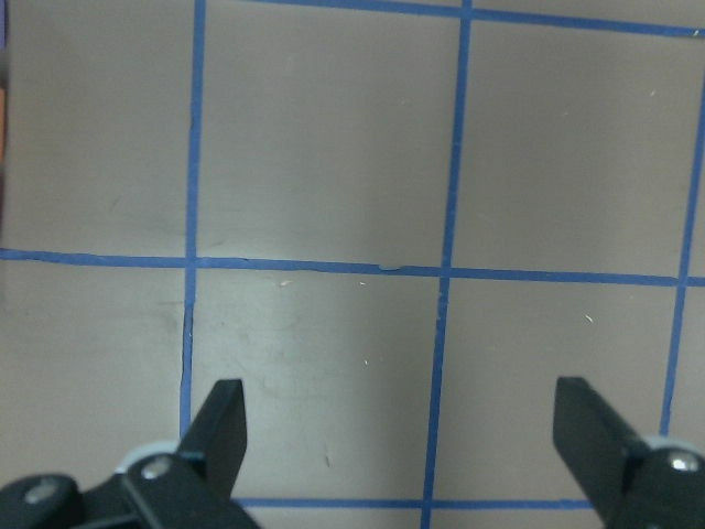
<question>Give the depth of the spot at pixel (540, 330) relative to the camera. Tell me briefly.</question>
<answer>That's 50.9 centimeters.</answer>
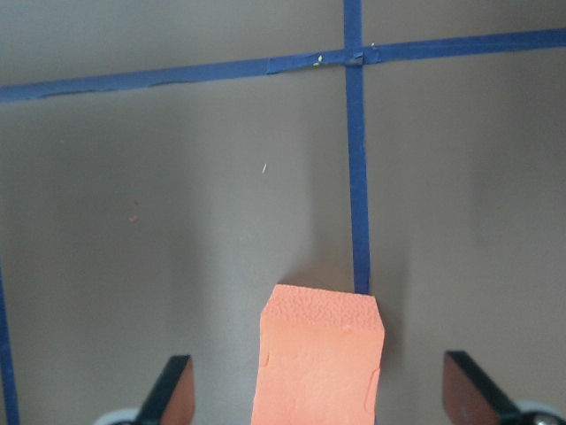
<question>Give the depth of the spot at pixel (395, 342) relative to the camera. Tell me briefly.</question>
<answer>That's 24.7 centimeters.</answer>
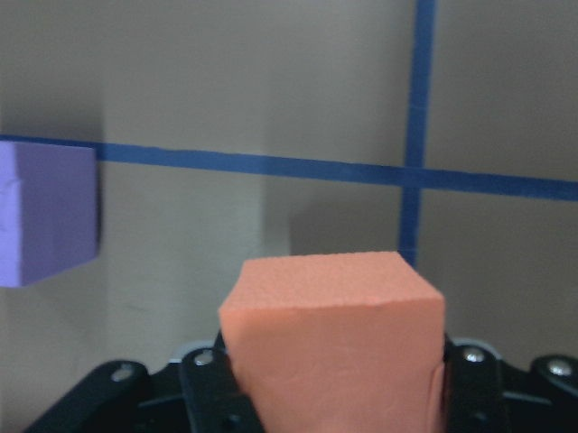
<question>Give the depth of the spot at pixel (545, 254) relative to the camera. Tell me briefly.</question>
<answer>That's 21.1 centimeters.</answer>
